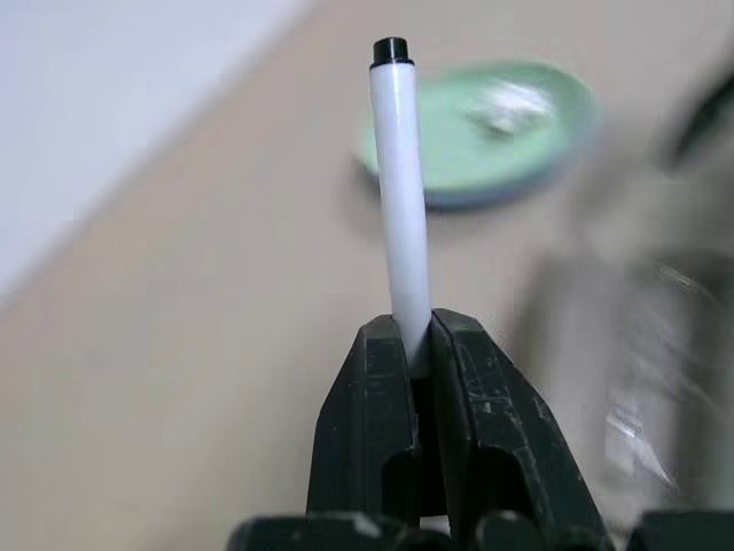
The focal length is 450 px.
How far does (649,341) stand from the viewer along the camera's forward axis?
249 mm

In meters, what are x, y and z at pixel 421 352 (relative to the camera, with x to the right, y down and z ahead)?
(0.011, 0.015, 0.090)

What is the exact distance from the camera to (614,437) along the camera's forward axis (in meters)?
0.229

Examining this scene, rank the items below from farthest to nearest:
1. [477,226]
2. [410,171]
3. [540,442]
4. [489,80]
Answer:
1. [489,80]
2. [477,226]
3. [410,171]
4. [540,442]

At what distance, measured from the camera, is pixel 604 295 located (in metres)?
0.273

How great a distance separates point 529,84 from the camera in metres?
0.410

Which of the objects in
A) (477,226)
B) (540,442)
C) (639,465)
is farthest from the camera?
(477,226)

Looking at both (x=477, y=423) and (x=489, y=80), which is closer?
(x=477, y=423)

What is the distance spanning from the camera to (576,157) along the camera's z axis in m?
0.346

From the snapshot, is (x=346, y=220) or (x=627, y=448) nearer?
(x=627, y=448)

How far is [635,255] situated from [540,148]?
0.401ft

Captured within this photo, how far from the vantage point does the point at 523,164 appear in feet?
1.160

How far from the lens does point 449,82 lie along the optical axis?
0.441 metres

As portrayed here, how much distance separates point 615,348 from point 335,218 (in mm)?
241

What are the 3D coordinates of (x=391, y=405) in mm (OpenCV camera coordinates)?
(4, 18, 65)

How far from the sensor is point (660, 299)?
0.261m

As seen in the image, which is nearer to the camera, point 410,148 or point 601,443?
point 410,148

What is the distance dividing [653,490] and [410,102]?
0.222m

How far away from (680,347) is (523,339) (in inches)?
3.23

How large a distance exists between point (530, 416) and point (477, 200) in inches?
11.77

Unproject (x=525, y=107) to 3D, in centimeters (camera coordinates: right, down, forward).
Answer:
(14.2, -15.1, 39.3)

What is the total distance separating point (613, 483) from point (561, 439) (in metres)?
0.197

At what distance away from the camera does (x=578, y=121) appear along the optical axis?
0.359m
